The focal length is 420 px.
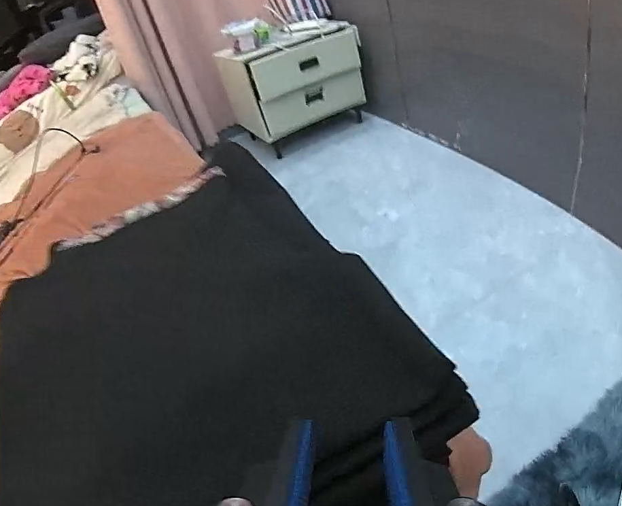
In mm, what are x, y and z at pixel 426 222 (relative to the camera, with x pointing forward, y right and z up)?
(1160, 316, 90)

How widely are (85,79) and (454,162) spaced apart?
56.25 inches

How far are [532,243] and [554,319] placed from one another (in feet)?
0.856

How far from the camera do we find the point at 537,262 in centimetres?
95.5

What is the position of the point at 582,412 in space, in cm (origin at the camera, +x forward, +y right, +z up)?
(63.9, 50.3, -28.0)

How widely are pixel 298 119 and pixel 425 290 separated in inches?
36.10

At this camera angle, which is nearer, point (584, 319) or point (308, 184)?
point (584, 319)

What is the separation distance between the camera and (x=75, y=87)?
4.699ft

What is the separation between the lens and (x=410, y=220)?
1.177 metres

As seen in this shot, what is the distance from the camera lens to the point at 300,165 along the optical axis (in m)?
1.567

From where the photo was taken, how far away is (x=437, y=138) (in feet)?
4.731

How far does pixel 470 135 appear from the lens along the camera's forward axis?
127.4 centimetres

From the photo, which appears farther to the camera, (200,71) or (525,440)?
(200,71)

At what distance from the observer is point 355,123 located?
1759mm

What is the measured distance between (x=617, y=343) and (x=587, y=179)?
17.19 inches

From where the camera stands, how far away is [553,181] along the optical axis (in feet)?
3.432

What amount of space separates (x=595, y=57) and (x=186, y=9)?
1.533 meters

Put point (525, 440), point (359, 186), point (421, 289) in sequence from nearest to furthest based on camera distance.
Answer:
point (525, 440) → point (421, 289) → point (359, 186)

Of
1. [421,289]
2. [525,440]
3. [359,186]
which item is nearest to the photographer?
[525,440]

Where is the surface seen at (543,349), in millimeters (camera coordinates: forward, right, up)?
(767, 472, -185)

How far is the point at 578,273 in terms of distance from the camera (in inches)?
35.39

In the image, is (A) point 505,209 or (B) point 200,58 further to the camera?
(B) point 200,58

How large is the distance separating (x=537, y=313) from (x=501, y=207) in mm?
406
